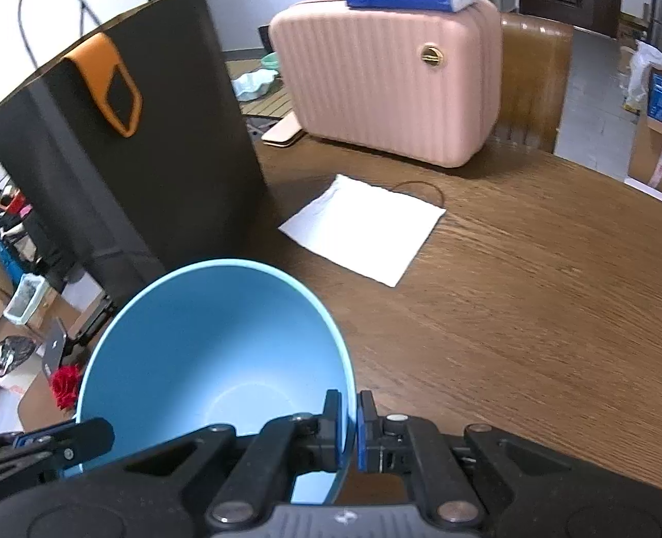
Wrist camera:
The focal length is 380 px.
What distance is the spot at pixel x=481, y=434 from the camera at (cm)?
8.1
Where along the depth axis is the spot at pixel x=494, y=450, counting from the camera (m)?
0.072
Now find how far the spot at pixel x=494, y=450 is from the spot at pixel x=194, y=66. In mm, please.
426
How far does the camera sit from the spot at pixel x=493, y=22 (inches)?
14.9
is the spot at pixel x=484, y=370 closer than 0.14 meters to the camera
No
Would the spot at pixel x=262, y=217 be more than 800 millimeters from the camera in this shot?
No
